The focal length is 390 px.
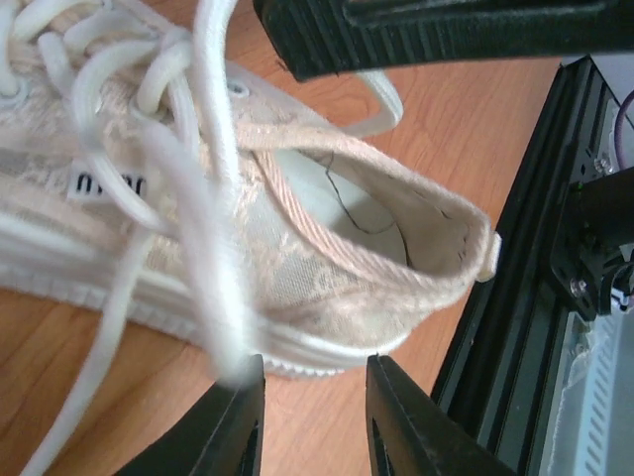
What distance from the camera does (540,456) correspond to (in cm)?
24.0

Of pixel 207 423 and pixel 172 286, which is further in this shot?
pixel 172 286

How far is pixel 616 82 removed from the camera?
0.537 metres

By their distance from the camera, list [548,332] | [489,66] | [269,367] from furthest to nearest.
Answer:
[489,66], [548,332], [269,367]

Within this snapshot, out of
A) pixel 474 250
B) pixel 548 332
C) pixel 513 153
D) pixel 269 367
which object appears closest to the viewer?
pixel 474 250

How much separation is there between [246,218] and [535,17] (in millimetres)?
76

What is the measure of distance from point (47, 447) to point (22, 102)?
10.0 centimetres

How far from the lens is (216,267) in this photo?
0.268ft

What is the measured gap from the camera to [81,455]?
0.397 ft

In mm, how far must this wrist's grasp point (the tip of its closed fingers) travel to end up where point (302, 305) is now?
22

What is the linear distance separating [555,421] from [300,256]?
25.4 centimetres

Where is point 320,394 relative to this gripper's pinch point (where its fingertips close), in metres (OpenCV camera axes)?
(0.002, 0.034, 0.077)

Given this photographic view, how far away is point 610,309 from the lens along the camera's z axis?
1.075ft

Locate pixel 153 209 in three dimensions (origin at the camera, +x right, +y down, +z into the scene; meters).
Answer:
(-0.038, -0.007, 0.092)

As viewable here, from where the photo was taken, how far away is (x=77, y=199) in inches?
3.60

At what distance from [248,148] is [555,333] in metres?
0.289

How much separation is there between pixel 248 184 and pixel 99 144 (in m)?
0.036

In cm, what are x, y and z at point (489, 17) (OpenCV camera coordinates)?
(3.4, -4.3, 7.4)

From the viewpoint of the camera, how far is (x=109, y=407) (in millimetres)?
128

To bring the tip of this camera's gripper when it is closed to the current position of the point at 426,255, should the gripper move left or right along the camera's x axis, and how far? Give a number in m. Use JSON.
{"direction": "right", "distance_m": 0.042}

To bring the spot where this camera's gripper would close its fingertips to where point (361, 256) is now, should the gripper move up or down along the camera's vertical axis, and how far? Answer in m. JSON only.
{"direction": "up", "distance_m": 0.030}

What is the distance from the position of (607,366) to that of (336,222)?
0.310m

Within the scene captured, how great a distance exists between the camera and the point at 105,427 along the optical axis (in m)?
0.126

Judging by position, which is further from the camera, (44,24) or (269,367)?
(269,367)

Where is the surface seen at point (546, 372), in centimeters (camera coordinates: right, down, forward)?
(16.3, 9.3, 26.9)

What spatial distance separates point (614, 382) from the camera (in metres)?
0.318
